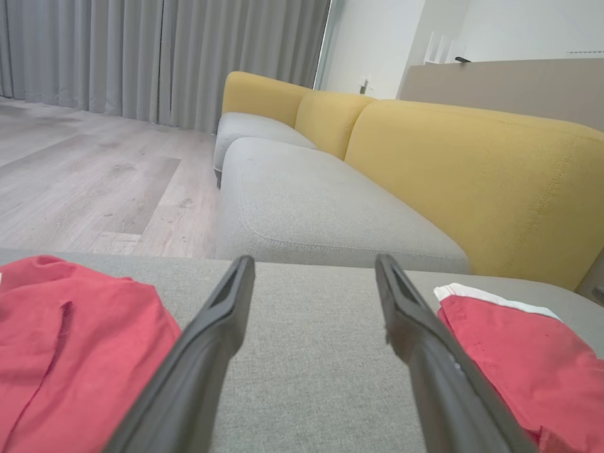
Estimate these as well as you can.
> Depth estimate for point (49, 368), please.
15.9 cm
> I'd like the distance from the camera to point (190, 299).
28.8 cm
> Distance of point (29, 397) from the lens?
14.6 cm
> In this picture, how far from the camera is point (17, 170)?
139.1 cm
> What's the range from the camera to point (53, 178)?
140.0 cm
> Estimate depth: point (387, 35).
195.9 cm
